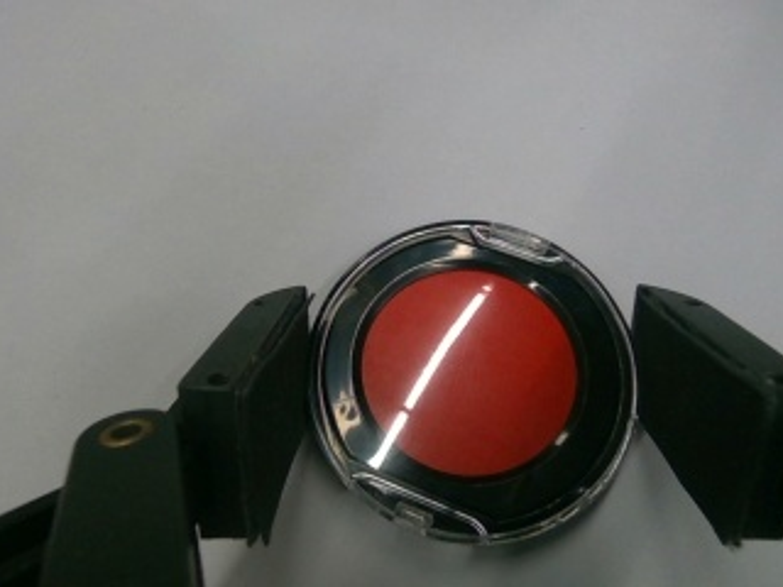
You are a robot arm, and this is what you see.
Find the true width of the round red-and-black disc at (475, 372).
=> 5.1 cm.
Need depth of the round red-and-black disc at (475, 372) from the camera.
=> 8.4 cm.
